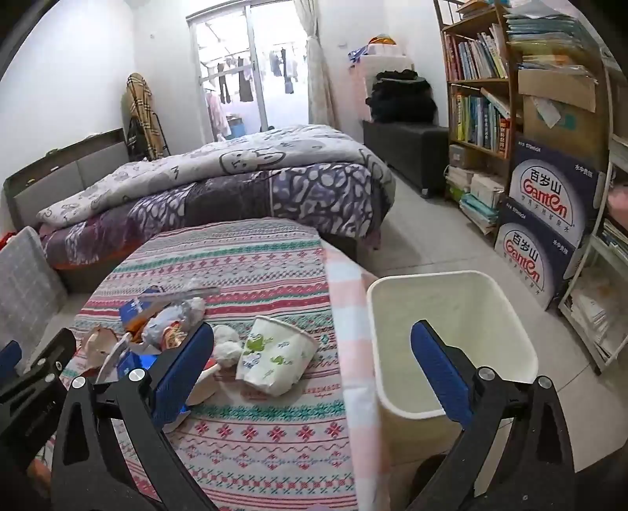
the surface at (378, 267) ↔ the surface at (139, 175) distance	0.997 m.
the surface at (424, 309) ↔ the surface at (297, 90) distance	2.689 m.
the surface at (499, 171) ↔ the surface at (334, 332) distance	1.210 m.
